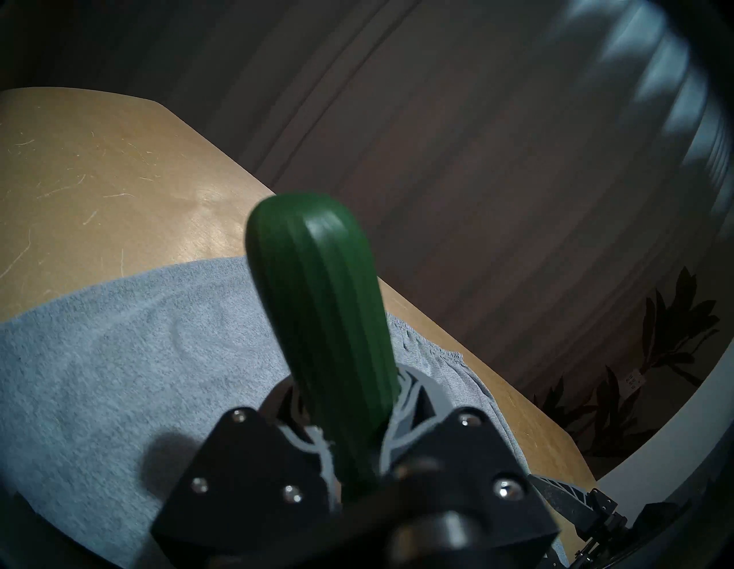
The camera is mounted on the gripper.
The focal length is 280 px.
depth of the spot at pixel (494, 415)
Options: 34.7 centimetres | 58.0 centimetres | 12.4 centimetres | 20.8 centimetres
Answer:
34.7 centimetres
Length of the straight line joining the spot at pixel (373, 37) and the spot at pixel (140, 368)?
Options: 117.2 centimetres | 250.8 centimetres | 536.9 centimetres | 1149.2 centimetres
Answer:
117.2 centimetres
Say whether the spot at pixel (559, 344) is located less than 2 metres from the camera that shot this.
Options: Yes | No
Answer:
Yes
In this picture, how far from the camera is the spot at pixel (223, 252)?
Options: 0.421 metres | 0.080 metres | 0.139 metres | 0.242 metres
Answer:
0.242 metres
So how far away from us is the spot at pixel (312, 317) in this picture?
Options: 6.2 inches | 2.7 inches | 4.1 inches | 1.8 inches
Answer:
2.7 inches
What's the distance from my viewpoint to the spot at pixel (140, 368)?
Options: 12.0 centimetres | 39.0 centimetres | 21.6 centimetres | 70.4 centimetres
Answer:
12.0 centimetres
